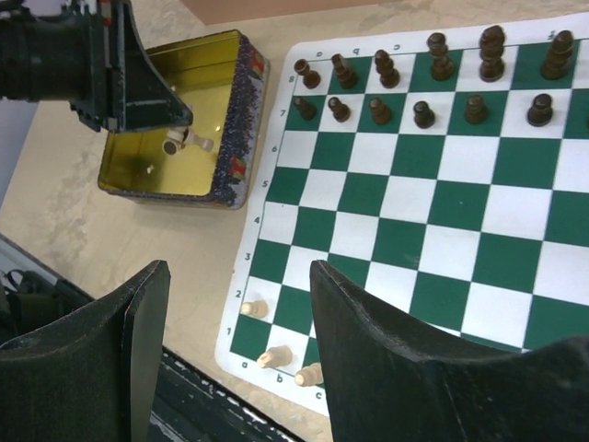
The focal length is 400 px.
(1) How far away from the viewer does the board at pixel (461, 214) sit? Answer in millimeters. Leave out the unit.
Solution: 297
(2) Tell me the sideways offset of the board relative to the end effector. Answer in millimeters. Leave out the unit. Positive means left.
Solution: -165
